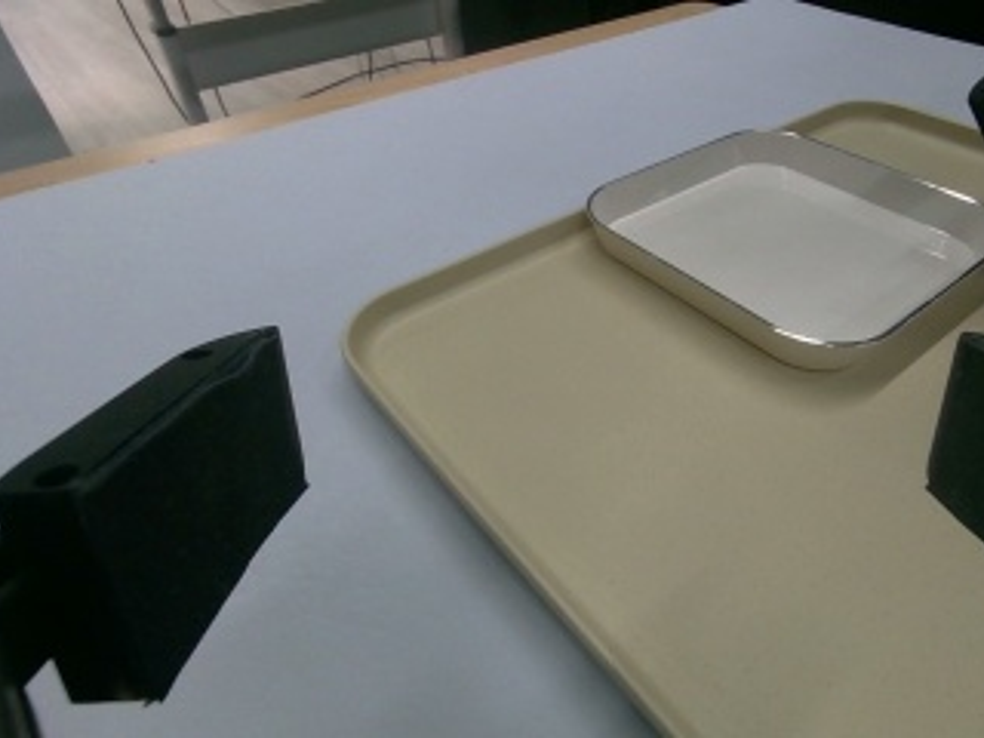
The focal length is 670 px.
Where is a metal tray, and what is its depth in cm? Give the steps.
Location: (810, 244)
Edge pixels: (615, 182), (932, 299)
Apparent span = sqrt((932 - 615)^2 + (299 - 182)^2) = 338 px
Physical span ≈ 15.6 cm
Distance from the camera = focal length * physical span / apparent span = 670 * 15.6 / 338 = 30.9 cm
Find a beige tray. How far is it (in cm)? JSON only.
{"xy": [690, 478], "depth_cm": 21.7}
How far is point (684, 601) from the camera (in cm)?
18.5
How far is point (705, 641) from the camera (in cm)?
17.6
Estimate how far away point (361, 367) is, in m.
0.253
